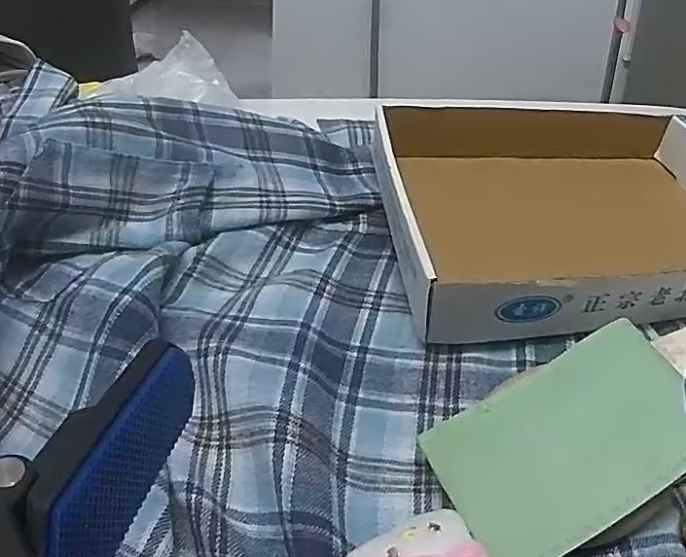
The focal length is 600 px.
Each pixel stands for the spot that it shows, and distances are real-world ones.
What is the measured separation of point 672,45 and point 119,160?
1.296 m

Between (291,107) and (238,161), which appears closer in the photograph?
(238,161)

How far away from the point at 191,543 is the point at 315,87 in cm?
142.0

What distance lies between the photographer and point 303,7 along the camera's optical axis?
135.6 cm

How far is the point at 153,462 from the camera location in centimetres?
9.9

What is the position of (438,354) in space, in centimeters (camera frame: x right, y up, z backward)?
(4.4, -3.6, -27.8)

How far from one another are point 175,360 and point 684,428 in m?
0.170

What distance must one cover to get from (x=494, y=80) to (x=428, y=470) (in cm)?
140.5

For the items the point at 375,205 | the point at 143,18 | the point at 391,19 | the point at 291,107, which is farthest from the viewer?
the point at 143,18

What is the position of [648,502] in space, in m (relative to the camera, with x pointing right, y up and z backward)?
(0.101, -0.083, -0.180)

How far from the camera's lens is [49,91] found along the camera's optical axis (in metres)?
0.408

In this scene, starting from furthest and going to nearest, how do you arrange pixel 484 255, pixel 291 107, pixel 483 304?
pixel 291 107, pixel 484 255, pixel 483 304

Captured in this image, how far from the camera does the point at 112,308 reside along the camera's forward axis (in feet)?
0.835

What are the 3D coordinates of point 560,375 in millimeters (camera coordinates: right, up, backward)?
(80, -39, -214)

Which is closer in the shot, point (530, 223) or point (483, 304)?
point (483, 304)

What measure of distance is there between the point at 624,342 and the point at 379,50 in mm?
1342

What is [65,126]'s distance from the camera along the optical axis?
11.45 inches

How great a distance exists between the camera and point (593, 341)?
21.9 cm

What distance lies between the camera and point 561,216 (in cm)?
36.3

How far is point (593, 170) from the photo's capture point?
0.409 m

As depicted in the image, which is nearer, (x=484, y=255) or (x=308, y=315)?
(x=308, y=315)

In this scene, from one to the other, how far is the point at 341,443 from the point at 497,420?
63 mm

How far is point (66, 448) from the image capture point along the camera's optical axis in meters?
0.082
